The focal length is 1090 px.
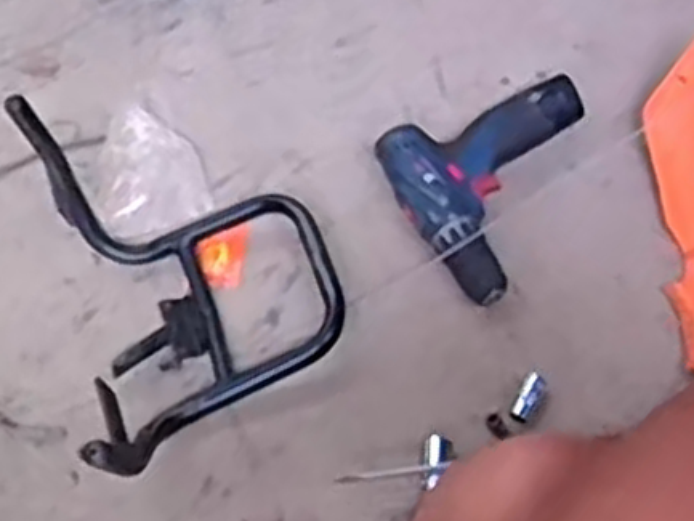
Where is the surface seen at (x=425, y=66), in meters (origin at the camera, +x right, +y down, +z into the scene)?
(0.076, -0.186, 1.056)

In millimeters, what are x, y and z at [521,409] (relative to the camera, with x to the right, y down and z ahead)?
(139, 119, 855)

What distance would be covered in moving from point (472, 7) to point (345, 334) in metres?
0.375

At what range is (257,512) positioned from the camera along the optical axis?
858 mm

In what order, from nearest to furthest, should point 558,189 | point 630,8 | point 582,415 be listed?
point 582,415
point 558,189
point 630,8

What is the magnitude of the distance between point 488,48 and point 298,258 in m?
0.283

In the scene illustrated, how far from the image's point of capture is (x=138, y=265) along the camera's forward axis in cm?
97.1

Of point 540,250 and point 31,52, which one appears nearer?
point 540,250

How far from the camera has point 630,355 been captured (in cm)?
88.3

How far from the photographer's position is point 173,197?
40.13 inches

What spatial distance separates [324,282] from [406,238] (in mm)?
89

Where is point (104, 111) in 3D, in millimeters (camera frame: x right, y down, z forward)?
(-233, -143, 1078)

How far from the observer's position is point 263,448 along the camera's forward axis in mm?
888

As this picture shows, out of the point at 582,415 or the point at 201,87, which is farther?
the point at 201,87

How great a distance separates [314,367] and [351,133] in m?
0.239

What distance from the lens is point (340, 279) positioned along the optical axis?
953 millimetres

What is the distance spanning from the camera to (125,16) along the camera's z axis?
1.134 m

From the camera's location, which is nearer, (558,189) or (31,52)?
(558,189)

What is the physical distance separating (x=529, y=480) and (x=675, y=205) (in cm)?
61.5

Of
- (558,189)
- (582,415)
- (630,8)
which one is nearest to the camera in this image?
(582,415)

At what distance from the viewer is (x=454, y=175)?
0.943 meters

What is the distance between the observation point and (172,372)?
0.924 metres

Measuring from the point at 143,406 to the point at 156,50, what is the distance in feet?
1.258
